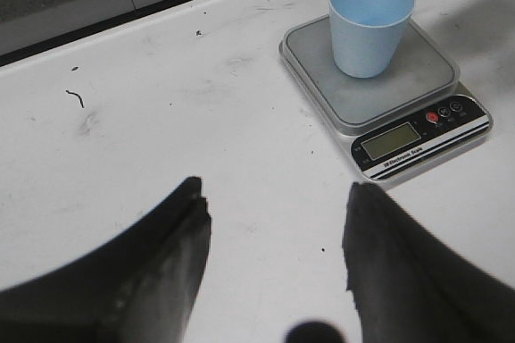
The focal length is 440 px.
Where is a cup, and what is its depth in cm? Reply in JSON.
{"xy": [371, 2], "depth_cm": 42.4}
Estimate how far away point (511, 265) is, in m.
0.364
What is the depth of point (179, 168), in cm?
42.8
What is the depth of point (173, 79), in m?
0.496
